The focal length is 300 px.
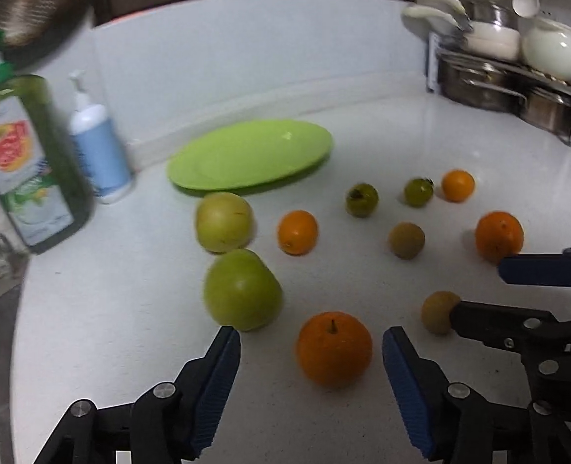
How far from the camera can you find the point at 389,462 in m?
0.111

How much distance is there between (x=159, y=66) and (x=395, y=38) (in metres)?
0.515

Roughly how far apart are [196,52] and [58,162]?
26.6 cm

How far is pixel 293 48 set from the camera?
0.482 m

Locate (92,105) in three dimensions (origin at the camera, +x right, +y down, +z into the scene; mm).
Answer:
(-248, -165, 307)

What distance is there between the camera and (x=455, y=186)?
262 mm

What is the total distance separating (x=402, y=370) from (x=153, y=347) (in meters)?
0.168

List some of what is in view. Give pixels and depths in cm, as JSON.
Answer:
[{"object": "brown fruit", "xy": [439, 311], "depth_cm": 15.6}, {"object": "big mandarin", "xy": [499, 235], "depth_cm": 18.7}, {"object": "yellow-green apple", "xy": [223, 221], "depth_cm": 22.9}, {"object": "stemmed orange", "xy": [334, 348], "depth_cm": 13.6}, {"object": "green apple", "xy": [241, 290], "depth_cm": 16.5}, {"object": "empty green plate", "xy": [250, 154], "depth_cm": 40.7}]

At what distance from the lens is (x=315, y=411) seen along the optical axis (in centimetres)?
14.0

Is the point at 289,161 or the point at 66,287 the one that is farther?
the point at 289,161

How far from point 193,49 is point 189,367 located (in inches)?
18.57

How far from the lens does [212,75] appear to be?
443mm

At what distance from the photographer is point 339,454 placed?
0.391ft

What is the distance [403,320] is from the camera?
0.178 m

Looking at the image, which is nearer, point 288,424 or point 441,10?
point 288,424

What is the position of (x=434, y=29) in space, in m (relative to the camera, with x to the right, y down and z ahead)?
(0.376, -0.549, 0.603)

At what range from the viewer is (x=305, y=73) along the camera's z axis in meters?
0.523

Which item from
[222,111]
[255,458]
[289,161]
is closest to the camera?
[255,458]
